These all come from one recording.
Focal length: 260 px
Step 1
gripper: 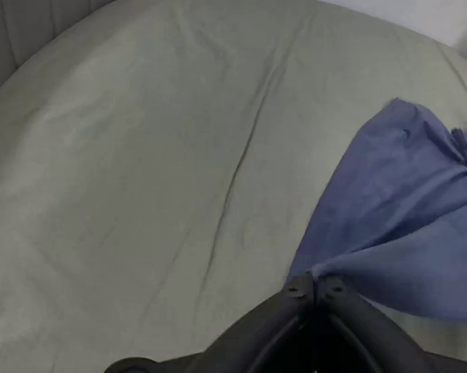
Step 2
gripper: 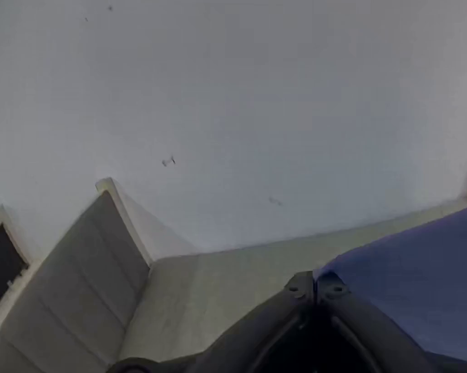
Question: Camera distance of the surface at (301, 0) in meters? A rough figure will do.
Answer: 0.59

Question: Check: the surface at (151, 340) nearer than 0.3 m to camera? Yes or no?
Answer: no

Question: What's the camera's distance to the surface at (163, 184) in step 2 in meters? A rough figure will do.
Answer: 0.93

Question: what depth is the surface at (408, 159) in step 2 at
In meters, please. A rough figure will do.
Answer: 0.77

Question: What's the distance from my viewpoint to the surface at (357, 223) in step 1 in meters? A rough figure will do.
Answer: 0.24

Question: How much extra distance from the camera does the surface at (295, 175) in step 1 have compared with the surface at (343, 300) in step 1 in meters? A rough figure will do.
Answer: 0.20

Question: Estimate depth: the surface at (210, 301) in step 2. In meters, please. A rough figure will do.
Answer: 0.81

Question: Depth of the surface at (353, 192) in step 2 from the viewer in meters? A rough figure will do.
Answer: 0.86

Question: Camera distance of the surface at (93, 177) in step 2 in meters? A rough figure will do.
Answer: 0.96

